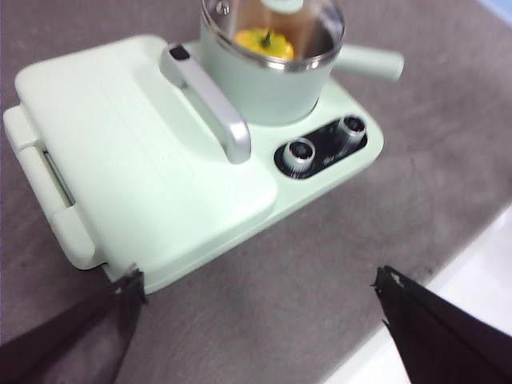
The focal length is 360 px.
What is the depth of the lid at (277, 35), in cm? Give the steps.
Real span ~ 13.3 cm
Edges: (214, 35), (342, 35)
Span in pixels = 342 - 214 = 128 px
Depth = focal length * real span / span in pixels = 360 * 13.3 / 128 = 37.4 cm
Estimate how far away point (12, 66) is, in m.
0.47
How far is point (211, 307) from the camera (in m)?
0.36
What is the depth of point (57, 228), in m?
0.30
